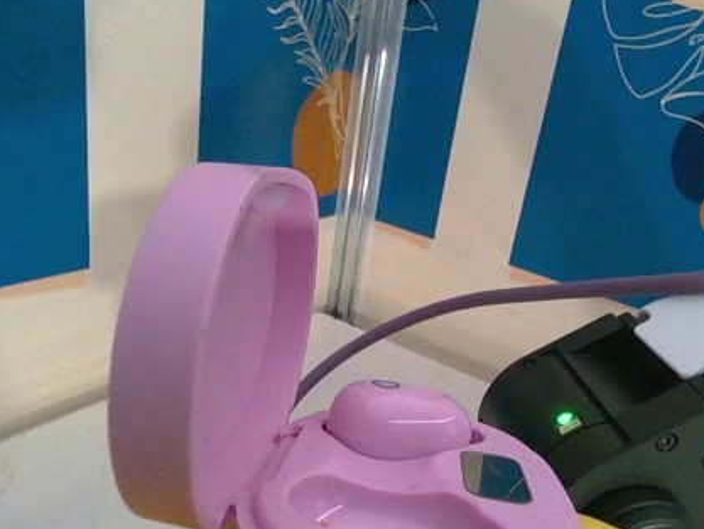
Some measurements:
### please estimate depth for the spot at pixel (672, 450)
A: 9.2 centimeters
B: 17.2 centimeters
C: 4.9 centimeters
B

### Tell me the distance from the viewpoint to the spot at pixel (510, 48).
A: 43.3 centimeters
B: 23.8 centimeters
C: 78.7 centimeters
C

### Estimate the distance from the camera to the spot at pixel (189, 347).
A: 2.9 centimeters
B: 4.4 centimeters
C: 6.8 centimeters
C

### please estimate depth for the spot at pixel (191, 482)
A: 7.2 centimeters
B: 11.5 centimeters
A

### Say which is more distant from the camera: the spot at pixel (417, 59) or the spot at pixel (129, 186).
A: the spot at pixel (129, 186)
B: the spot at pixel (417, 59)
B

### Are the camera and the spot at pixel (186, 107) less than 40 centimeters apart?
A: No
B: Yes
A

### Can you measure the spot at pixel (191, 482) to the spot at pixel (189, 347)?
1.6 centimeters.

